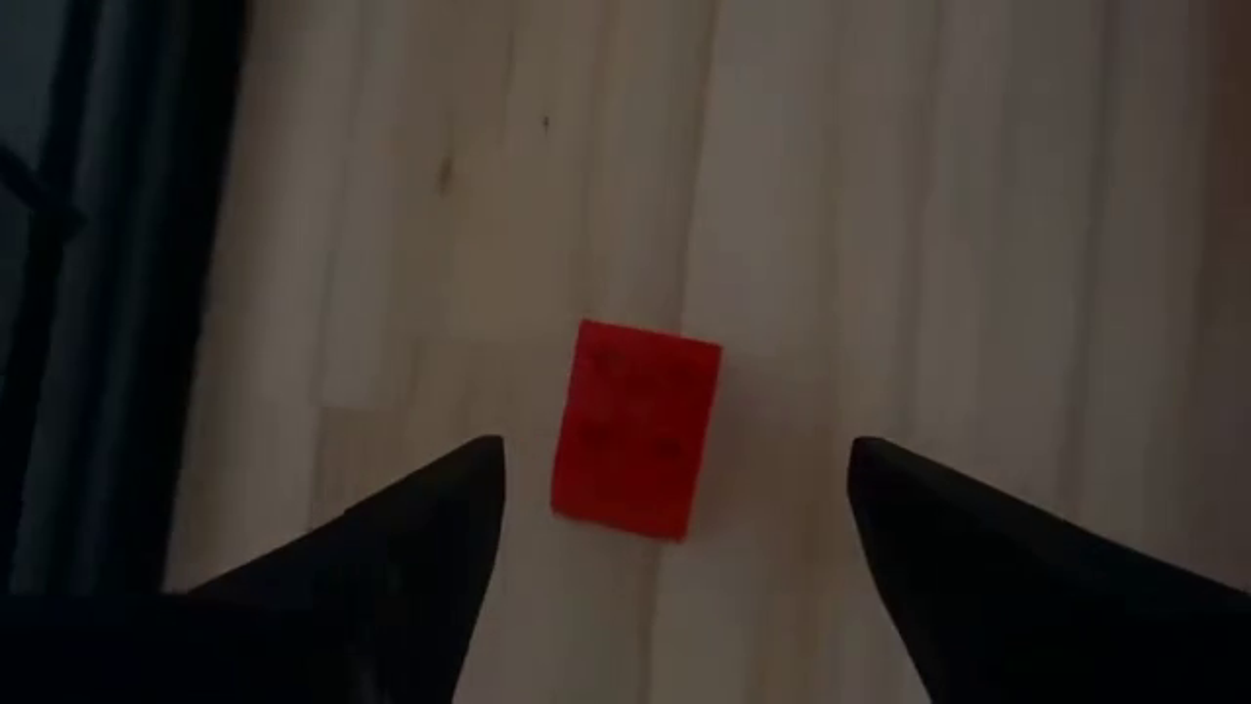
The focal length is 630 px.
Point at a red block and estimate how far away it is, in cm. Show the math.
Location: (636, 429)
Endpoints: (616, 529), (652, 331)
Size in the image = sqrt((652 - 616)^2 + (529 - 331)^2) = 201 px
Actual size ≈ 4.6 cm
Distance from the camera = focal length * actual size / size in the image = 630 * 4.6 / 201 = 14.4 cm
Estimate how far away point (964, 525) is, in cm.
7.7
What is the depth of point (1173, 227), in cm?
14.3
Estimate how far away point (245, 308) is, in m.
0.168
